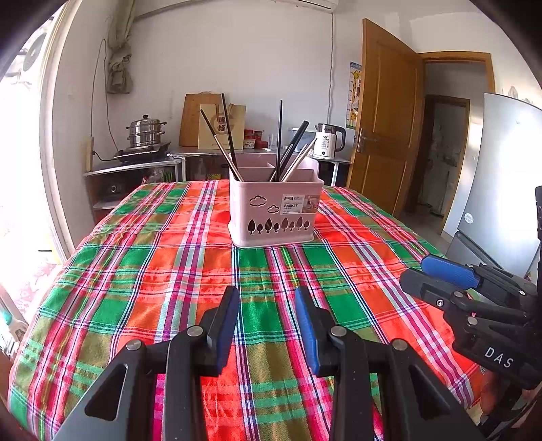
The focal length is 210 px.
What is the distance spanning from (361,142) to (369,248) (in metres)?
1.220

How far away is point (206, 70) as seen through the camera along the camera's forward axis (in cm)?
117.5

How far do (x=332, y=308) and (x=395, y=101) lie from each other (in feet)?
5.642

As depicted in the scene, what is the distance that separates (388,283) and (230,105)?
1.337 meters

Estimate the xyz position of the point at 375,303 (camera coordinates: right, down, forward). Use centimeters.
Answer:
(14.3, 8.8, 24.4)

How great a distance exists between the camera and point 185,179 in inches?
46.99

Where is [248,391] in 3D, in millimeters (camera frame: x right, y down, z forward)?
(-17, 132, 143)

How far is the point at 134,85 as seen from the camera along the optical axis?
1063mm

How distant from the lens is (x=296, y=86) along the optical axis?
1.356 metres

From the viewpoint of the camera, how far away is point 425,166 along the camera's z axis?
249.0 cm

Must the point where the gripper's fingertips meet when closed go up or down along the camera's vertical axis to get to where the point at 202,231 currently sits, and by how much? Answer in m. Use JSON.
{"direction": "up", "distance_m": 0.046}

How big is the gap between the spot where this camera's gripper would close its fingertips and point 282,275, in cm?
15.3

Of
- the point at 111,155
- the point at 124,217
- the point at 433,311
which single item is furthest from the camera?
the point at 111,155

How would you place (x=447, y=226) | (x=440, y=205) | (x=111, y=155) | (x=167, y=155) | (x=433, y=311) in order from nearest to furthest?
(x=433, y=311) < (x=167, y=155) < (x=111, y=155) < (x=447, y=226) < (x=440, y=205)

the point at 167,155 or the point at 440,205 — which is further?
the point at 440,205

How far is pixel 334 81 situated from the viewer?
1356 millimetres

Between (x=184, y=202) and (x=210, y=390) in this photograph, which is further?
(x=184, y=202)

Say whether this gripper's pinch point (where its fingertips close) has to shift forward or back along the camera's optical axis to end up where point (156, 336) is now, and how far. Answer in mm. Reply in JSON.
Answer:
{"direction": "forward", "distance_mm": 43}

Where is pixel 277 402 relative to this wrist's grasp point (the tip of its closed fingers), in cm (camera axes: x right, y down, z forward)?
(0.8, 10.4, 0.5)

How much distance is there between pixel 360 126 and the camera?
3.880 feet

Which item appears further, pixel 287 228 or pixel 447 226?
pixel 447 226

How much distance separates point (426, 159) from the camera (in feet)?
7.994

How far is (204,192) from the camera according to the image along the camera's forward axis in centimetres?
54.7

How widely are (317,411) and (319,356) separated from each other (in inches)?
4.74

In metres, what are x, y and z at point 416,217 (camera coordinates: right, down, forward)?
(2.276, -0.307, 2.603)

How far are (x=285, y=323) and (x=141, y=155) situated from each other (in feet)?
4.189

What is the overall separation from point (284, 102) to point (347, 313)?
166.9cm
